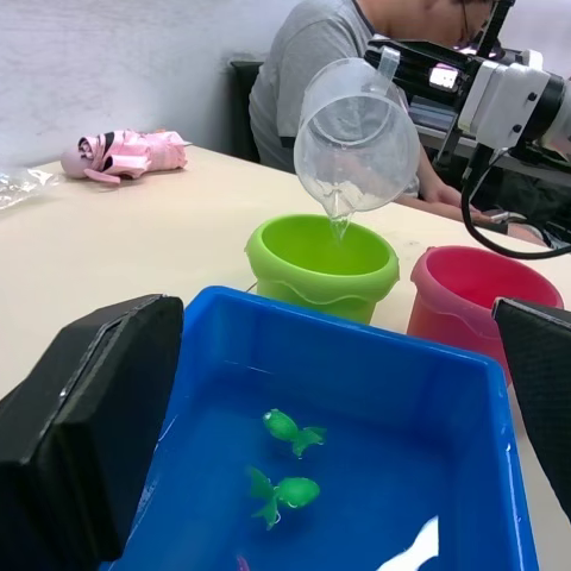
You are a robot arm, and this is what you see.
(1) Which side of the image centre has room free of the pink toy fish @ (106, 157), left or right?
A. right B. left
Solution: A
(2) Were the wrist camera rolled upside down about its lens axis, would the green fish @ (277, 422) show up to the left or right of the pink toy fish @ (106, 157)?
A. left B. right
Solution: A
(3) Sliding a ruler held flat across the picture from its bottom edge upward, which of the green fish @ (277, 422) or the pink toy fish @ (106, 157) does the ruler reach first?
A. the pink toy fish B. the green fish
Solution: B
